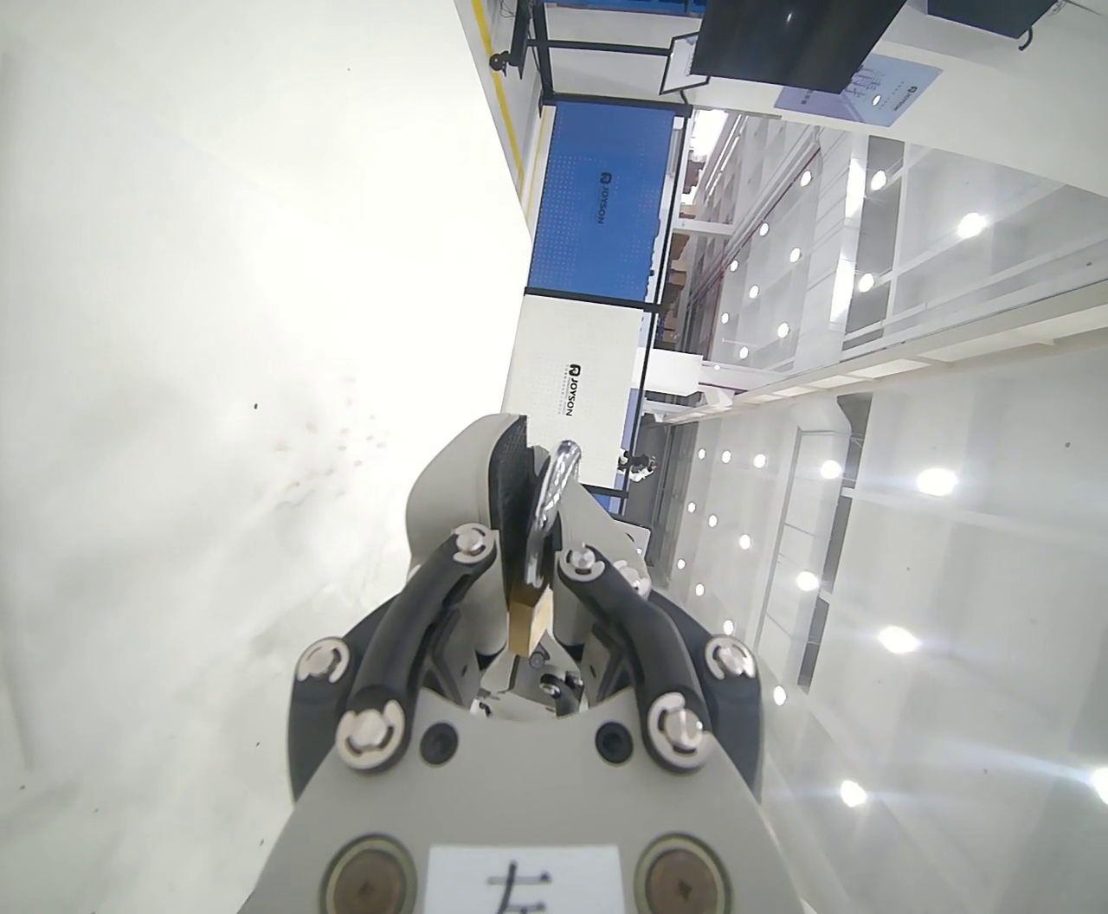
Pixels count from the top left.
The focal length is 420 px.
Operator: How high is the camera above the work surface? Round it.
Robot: 0.14 m
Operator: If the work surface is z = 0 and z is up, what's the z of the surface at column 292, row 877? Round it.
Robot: 0.12 m
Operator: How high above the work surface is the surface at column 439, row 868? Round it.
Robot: 0.13 m
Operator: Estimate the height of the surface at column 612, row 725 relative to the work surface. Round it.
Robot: 0.15 m
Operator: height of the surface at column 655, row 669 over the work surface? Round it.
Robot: 0.16 m
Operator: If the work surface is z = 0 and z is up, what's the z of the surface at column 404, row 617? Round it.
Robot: 0.11 m
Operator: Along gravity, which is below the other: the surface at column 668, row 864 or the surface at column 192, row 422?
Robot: the surface at column 192, row 422
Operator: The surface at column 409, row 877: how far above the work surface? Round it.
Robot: 0.13 m
